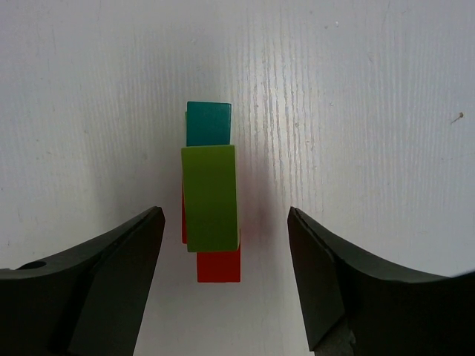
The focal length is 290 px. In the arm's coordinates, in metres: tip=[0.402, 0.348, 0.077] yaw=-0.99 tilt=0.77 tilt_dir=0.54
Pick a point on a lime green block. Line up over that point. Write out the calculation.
Lime green block: pixel (208, 165)
Going straight down, the gripper lands at: (225, 214)
Offset right in the picture ≈ -0.007 m
Offset up in the picture ≈ 0.026 m
Picture right, in the arm's axes = (cos(yaw), sin(yaw)) = (cos(-0.99), sin(-0.99)) = (0.549, -0.836)
Picture up, in the arm's axes = (-sin(yaw), cos(yaw)) = (0.836, 0.549)
Move = offset right × picture right + offset up × picture up = -0.007 × (0.549, -0.836) + 0.026 × (0.836, 0.549) = (0.018, 0.020) m
Target = tip + move = (0.402, 0.348) + (0.018, 0.020) = (0.420, 0.368) m
Distance to move = √(0.018² + 0.020²) = 0.027 m
Lined up before moving (within 0.02 m)? 0.027 ≥ 0.02, so no
